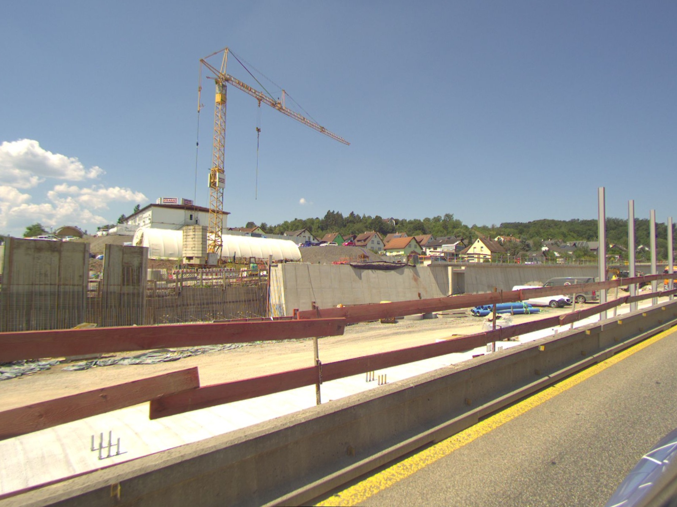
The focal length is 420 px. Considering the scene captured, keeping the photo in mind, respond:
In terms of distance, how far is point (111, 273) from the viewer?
25994 millimetres

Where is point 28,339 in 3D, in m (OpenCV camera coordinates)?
(-15.24, 4.06, 20.01)

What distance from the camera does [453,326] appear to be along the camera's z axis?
23745 millimetres

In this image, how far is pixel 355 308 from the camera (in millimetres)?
35654

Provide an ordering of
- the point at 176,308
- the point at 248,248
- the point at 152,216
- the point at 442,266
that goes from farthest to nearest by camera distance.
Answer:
the point at 152,216, the point at 248,248, the point at 442,266, the point at 176,308

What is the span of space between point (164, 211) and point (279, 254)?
2424 centimetres

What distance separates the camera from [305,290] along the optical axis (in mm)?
34123

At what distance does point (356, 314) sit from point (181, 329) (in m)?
12.5

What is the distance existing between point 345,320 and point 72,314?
16.4m

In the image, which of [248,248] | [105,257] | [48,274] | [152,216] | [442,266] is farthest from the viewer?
[152,216]

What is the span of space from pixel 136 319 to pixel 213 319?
6.54 metres

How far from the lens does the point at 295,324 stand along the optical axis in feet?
86.5

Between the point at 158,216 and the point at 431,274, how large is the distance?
52645mm

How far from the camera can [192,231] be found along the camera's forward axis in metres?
42.8

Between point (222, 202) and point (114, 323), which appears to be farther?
point (222, 202)

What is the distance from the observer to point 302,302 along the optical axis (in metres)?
33.7

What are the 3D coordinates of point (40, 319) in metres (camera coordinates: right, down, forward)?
(-17.04, 3.65, 23.27)

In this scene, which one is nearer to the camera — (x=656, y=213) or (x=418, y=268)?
(x=656, y=213)

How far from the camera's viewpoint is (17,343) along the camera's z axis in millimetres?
19687

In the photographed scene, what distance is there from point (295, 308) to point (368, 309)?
18.3 feet

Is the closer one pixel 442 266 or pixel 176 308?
pixel 176 308

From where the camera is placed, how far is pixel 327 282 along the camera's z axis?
118 feet

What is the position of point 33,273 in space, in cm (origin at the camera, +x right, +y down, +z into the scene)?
(-1735, 110, 2313)
